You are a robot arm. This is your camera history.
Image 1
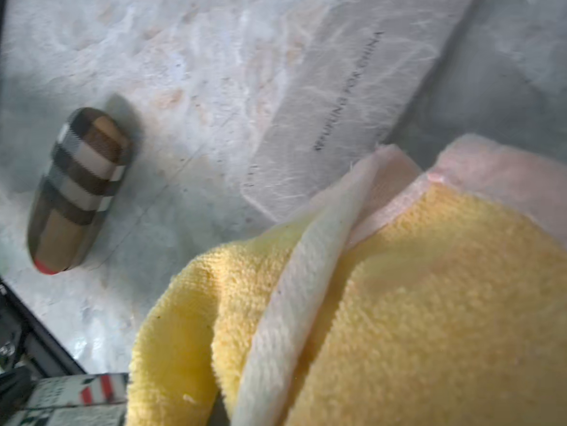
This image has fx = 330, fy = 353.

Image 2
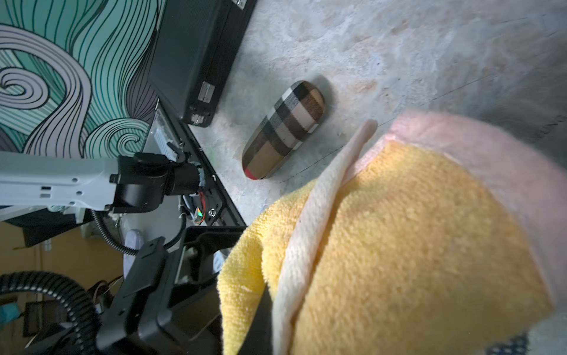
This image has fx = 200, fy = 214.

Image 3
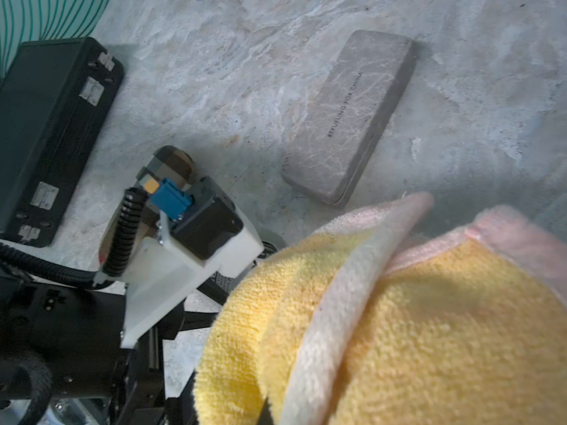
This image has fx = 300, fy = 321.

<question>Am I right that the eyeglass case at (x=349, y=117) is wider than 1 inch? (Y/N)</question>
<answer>Y</answer>
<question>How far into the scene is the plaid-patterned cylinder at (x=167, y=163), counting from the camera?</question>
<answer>roughly 13.8 inches</answer>
